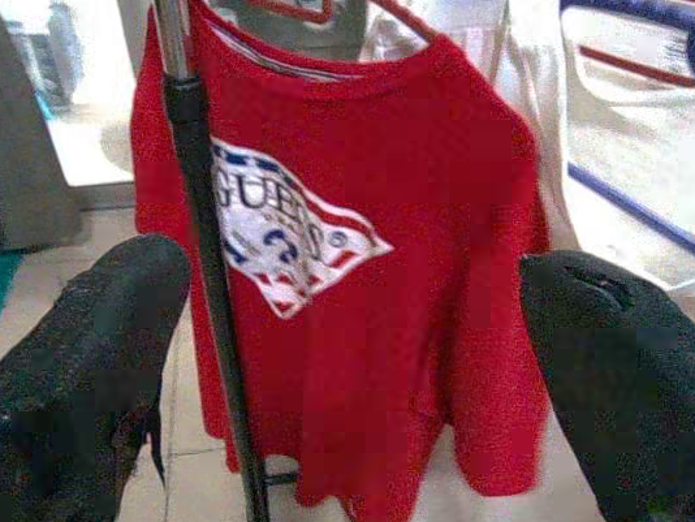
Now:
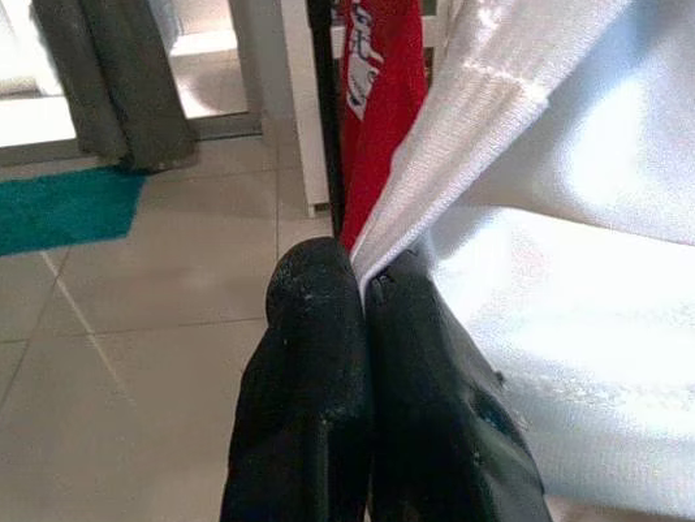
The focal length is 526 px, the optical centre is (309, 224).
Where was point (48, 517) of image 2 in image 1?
out of view
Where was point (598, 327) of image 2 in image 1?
out of view
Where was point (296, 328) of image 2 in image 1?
on the gripper
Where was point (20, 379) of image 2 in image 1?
out of view
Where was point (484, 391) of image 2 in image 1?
on the gripper
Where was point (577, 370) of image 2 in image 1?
out of view
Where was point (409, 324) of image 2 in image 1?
on the gripper
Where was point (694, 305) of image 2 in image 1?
out of view
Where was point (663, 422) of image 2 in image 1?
out of view
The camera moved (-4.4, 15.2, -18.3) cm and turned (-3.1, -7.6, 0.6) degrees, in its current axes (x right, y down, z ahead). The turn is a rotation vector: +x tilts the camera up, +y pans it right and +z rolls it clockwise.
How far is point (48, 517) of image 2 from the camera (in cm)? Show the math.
In image 1: out of view, so can't triangulate
Estimated depth ≈ 85.6 cm
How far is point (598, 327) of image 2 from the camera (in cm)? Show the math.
In image 1: out of view, so can't triangulate
Estimated depth ≈ 9.3 cm
